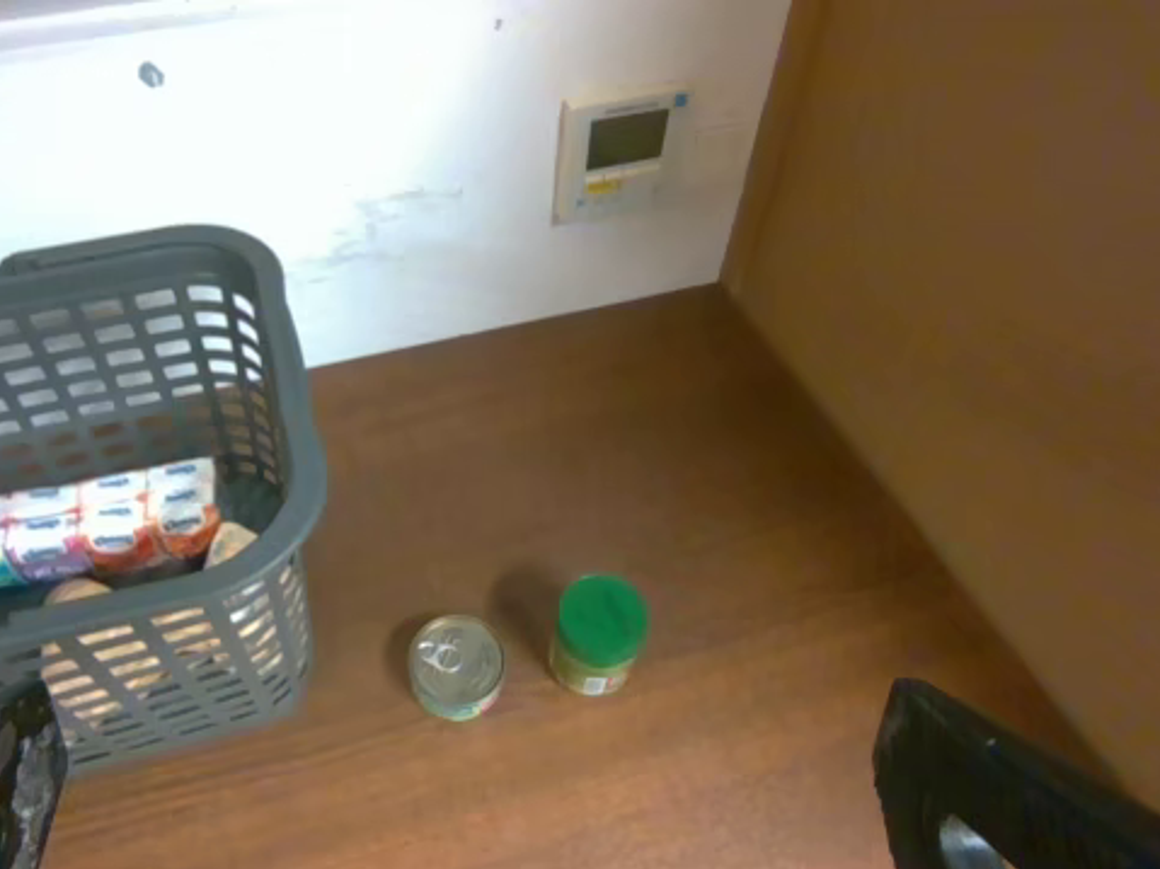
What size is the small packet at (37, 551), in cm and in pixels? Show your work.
Real size ≈ 5.2 cm
Endpoints: (9, 557), (78, 543)
Size in pixels = √((78 − 9)² + (557 − 543)²) = 70 px
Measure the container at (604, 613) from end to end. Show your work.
Real size ≈ 9.3 cm
Endpoints: (588, 692), (612, 576)
Size in pixels = √((612 − 588)² + (692 − 576)²) = 118 px
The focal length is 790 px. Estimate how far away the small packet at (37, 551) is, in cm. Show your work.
Distance = focal length × real size / size in pixels = 790 × 5.2 / 70 = 58.7 cm
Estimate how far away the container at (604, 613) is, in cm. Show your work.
Distance = focal length × real size / size in pixels = 790 × 9.3 / 118 = 62.3 cm
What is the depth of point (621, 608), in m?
0.58
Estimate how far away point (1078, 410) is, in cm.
54.4
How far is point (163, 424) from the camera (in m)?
0.66
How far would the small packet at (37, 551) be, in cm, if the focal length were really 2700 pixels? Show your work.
Distance = focal length × real size / size in pixels = 2700 × 5.2 / 70 = 200.6 cm
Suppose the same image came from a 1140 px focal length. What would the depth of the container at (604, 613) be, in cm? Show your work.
Distance = focal length × real size / size in pixels = 1140 × 9.3 / 118 = 89.8 cm
